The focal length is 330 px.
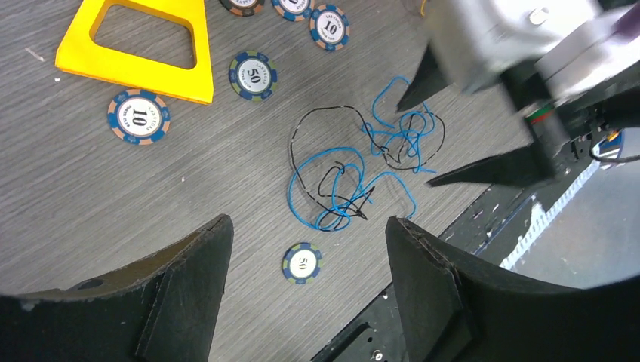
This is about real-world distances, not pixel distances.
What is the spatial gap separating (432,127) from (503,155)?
18.3 centimetres

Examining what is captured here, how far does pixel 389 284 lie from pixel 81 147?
313 mm

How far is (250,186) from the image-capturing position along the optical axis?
0.279m

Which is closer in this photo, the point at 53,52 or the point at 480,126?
the point at 53,52

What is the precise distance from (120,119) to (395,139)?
9.80 inches

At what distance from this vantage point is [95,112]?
22.5 cm

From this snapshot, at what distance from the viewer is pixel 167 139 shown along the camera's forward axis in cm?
24.7

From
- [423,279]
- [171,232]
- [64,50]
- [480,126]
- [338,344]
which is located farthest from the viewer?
[480,126]

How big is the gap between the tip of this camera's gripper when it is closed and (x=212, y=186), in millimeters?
144

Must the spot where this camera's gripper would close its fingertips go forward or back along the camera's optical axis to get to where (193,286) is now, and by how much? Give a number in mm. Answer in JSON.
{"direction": "back", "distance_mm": 51}

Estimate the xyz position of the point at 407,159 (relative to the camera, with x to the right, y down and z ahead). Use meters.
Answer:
(0.094, -0.024, 0.353)

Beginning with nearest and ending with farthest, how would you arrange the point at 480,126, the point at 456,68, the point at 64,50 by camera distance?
the point at 456,68, the point at 64,50, the point at 480,126

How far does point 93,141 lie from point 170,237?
88 millimetres

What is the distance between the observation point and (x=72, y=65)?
8.03 inches

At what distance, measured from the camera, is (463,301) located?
7.5 cm

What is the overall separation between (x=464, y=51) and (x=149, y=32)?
217 mm

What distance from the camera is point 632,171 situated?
1.932 feet

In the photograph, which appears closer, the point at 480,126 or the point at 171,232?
the point at 171,232

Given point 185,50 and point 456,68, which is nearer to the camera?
point 456,68

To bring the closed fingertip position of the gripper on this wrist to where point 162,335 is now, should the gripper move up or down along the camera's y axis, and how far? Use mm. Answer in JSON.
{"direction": "down", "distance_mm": 19}

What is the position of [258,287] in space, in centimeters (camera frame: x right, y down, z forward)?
(-5.5, 9.5, 29.2)

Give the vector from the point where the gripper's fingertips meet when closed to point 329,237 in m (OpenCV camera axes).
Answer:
(0.013, 0.036, 0.171)

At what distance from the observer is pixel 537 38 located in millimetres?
108

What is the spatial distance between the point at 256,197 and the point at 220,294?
0.158 metres

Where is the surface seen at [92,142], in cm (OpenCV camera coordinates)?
(-15.9, -2.7, 22.6)

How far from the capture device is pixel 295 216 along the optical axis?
301 mm

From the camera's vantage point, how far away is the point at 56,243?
223 mm
